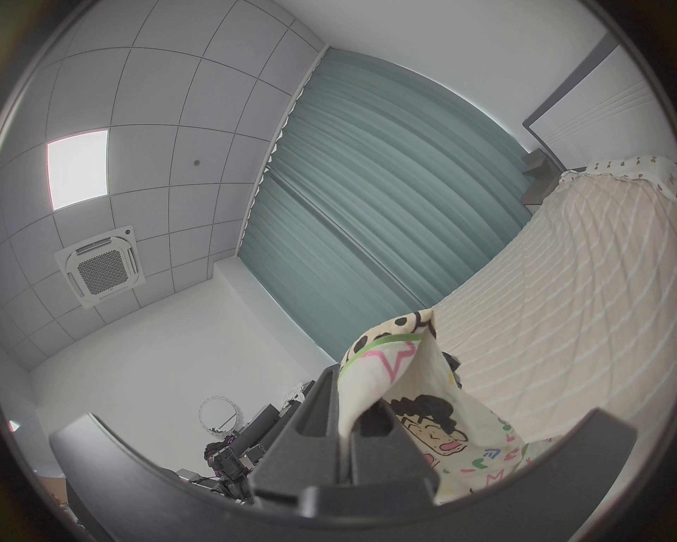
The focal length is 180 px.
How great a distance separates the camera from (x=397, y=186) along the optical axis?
1.521 metres

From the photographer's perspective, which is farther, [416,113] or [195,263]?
[195,263]

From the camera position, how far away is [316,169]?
1.832 metres

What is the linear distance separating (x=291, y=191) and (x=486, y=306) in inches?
86.41

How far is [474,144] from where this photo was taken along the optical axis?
1087 mm

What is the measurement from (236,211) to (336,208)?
1.551 meters

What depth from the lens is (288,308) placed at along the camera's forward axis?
2.772 metres

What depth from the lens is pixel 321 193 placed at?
189.9cm

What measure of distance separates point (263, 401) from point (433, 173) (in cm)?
326.2

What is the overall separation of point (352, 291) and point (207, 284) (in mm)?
2532

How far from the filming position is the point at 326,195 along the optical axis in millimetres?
1878

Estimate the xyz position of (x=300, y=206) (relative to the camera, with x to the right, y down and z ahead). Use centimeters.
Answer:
(-44.1, -76.0, 208.0)

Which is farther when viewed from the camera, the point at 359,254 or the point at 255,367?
the point at 255,367

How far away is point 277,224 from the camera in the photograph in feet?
7.721

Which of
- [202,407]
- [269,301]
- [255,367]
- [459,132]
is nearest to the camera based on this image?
[459,132]

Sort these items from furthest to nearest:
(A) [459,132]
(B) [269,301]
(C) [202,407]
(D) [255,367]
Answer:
(B) [269,301]
(D) [255,367]
(C) [202,407]
(A) [459,132]

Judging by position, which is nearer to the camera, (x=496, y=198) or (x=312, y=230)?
(x=496, y=198)

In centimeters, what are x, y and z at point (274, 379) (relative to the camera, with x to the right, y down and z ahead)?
(-93.0, 158.0, 235.0)

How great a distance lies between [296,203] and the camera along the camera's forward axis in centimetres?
209.6

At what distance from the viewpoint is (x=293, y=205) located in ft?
6.981

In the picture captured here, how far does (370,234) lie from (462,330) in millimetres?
1229

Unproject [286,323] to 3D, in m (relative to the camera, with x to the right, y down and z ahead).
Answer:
(-0.796, 0.808, 2.700)

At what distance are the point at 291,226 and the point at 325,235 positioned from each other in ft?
1.721
